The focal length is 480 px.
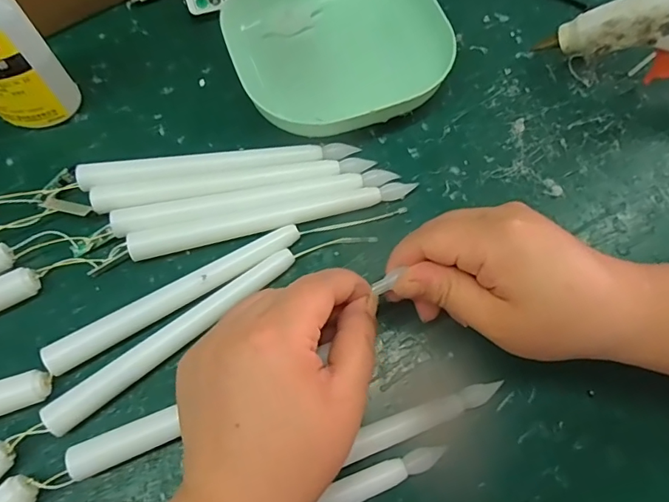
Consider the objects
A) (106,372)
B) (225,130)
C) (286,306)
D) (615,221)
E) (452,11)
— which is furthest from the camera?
(452,11)

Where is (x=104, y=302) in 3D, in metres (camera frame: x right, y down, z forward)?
(-0.136, 0.030, 0.285)

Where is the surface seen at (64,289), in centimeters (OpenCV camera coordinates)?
(-16.1, 2.3, 28.7)

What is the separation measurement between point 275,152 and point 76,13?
0.675 feet

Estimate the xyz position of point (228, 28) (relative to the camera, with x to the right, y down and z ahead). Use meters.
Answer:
(-0.073, -0.152, 0.330)

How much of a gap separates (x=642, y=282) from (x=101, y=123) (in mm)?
339

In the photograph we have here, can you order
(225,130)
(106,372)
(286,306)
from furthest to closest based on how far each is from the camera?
(225,130) → (106,372) → (286,306)

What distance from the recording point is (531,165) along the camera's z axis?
31.4 centimetres

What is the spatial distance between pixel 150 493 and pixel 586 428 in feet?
0.751

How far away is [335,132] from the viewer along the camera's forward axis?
0.310 metres

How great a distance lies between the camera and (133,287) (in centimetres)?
28.7

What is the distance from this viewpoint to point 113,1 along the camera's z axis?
37.5 centimetres

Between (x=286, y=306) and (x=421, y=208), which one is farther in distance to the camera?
(x=421, y=208)

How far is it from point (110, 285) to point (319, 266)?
125 mm

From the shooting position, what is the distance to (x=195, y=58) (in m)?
0.353

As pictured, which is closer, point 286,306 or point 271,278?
point 286,306

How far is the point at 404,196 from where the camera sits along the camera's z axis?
30.5 centimetres

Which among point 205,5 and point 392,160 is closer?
point 392,160

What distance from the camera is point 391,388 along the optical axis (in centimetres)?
26.3

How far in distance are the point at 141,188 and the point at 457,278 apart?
0.198 m

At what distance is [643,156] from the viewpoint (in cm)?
31.8

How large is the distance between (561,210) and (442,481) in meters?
0.177

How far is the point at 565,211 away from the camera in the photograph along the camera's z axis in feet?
0.990
